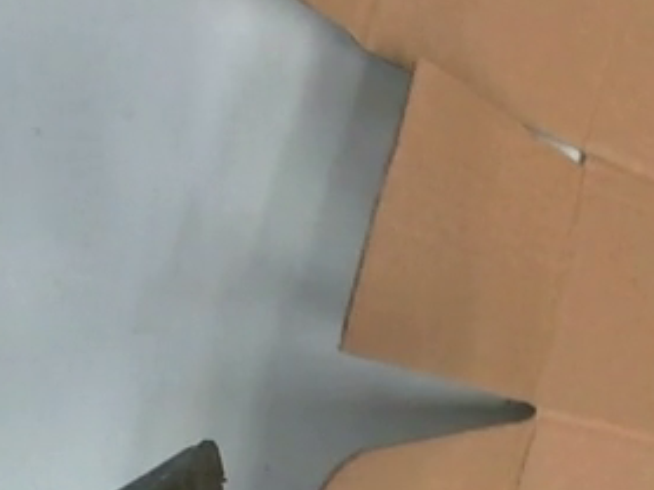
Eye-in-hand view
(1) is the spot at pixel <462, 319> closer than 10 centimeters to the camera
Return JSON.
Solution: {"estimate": false}
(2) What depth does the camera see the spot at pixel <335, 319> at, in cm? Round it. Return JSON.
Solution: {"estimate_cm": 20}
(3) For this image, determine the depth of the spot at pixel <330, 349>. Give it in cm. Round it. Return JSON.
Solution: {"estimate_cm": 20}
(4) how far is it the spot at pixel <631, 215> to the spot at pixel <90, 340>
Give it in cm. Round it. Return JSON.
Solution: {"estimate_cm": 12}
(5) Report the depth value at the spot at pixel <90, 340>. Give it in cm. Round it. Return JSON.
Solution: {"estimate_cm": 19}
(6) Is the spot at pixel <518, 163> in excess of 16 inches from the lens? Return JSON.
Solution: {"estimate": false}
